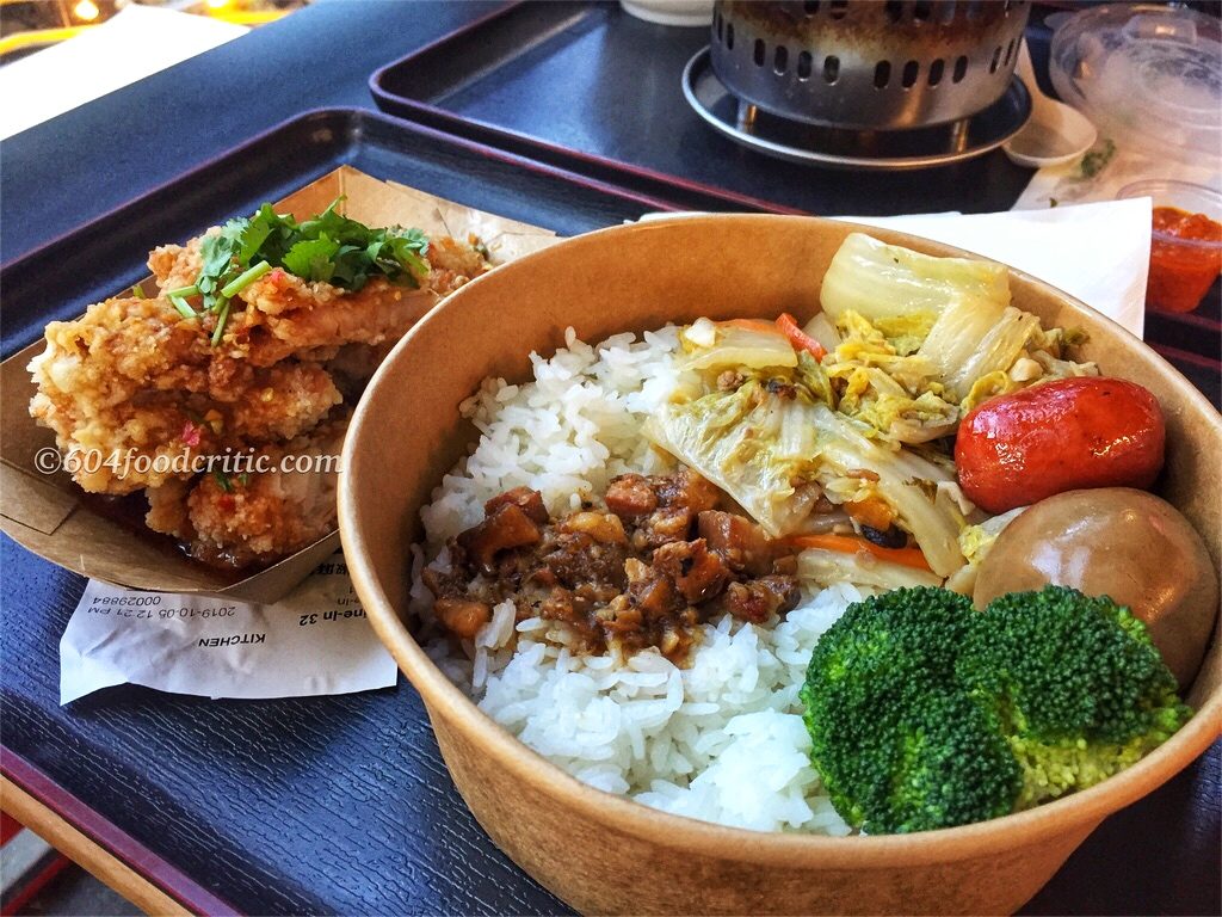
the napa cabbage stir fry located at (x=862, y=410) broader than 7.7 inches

No

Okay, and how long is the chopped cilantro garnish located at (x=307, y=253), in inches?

~2.4 inches

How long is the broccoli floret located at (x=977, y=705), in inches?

~2.7 inches

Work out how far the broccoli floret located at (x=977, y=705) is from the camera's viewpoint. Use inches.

~9.0 inches

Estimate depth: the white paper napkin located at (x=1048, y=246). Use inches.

~14.4 inches

